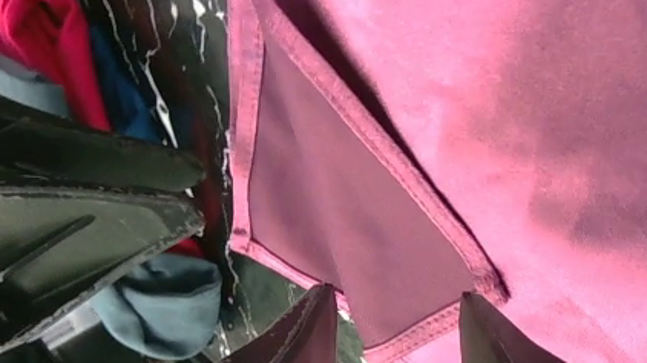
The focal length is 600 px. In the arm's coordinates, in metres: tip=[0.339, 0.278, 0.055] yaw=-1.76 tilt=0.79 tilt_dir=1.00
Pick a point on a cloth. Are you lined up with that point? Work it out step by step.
Cloth: pixel (26, 20)
Where the gripper would land if lowered vertically: (489, 230)
Offset right in the picture ≈ -0.246 m
Offset up in the picture ≈ 0.022 m
Picture right, in the arm's axes = (cos(yaw), sin(yaw)) = (cos(-1.76), sin(-1.76)) = (-0.188, -0.982)
Picture up, in the arm's axes = (-sin(yaw), cos(yaw)) = (0.982, -0.188)
Move = offset right × picture right + offset up × picture up = -0.246 × (-0.188, -0.982) + 0.022 × (0.982, -0.188) = (0.068, 0.237) m
New position = tip + move = (0.339, 0.278) + (0.068, 0.237) = (0.407, 0.515) m
Length of the move = √(0.068² + 0.237²) = 0.247 m
Lined up (within 0.02 m)? 0.247 ≥ 0.02, so no
